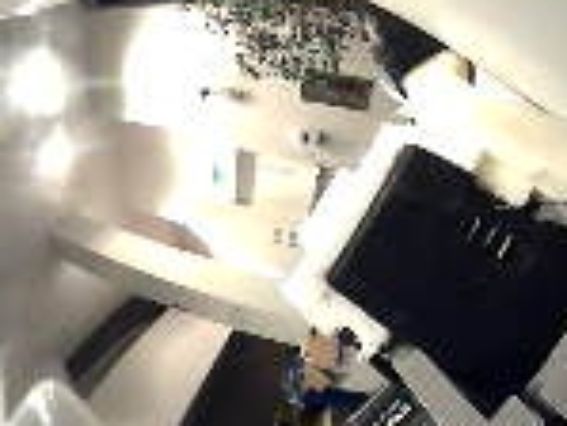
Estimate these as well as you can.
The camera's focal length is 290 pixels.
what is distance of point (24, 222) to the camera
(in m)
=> 2.547m
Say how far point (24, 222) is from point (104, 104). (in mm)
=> 1763mm
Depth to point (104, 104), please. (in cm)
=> 315.4cm
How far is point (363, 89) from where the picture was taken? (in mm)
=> 2590mm
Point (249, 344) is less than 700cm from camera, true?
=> Yes
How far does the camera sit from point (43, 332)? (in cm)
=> 290.1cm
